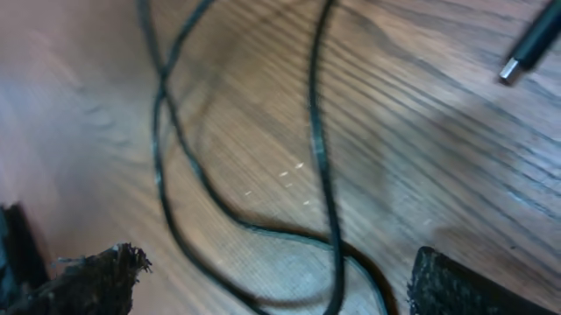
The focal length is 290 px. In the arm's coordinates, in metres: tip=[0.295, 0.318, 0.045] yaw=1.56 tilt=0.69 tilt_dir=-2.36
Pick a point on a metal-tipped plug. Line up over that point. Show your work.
Metal-tipped plug: at (526, 47)
Where the gripper would land: (333, 229)
Error right in the image ~ 0.074 m
Error up in the image ~ 0.075 m
Image right, in the arm's axes = (cos(yaw), sin(yaw)) = (cos(1.56), sin(1.56)) = (0.011, 1.000)
Image up, in the arm's axes = (-sin(yaw), cos(yaw)) = (-1.000, 0.011)
Move = error right * image right + error up * image up = 0.074 * (0.011, 1.000) + 0.075 * (-1.000, 0.011) = (-0.074, 0.075) m
Target = tip + move = (0.295, 0.318) + (-0.074, 0.075) = (0.221, 0.393) m
Length of the move = sqrt((-0.074)**2 + 0.075**2) = 0.105 m
Lined up to begin with (within 0.02 m)? 0.105 >= 0.02, so no
